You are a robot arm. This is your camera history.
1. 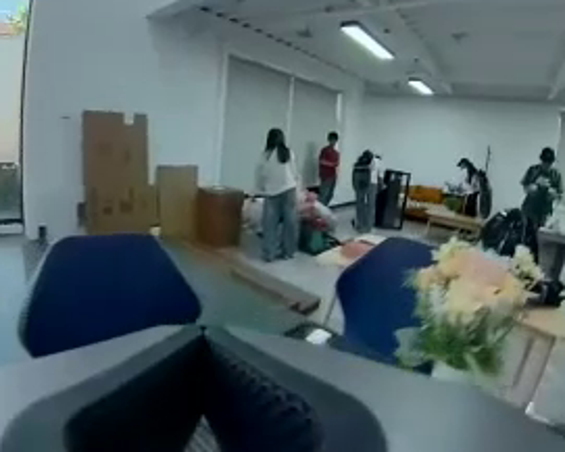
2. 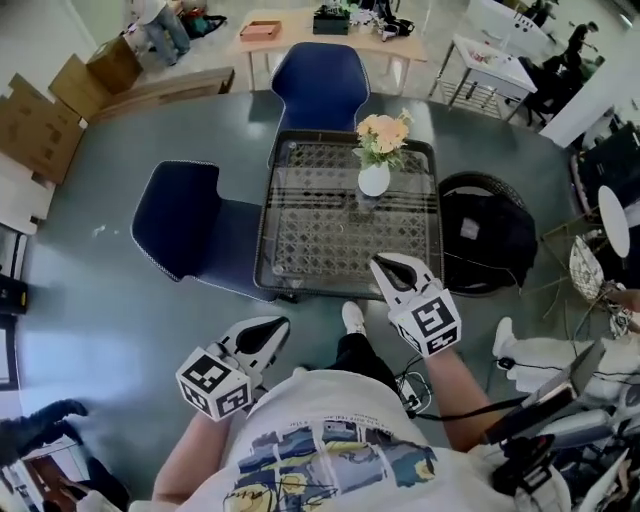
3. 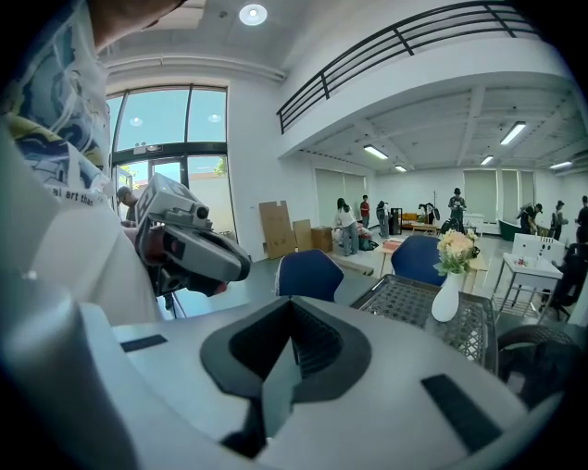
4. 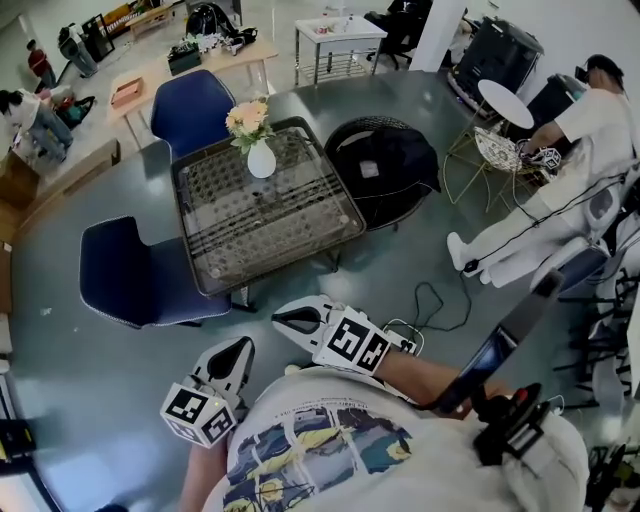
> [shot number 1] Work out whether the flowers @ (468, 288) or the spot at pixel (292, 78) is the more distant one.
the spot at pixel (292, 78)
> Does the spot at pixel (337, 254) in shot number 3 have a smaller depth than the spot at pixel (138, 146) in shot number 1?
no
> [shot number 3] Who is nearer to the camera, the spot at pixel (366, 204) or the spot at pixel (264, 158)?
the spot at pixel (264, 158)
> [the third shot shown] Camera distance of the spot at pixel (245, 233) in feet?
10.1 feet
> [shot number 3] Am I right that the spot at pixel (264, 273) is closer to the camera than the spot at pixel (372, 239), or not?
yes
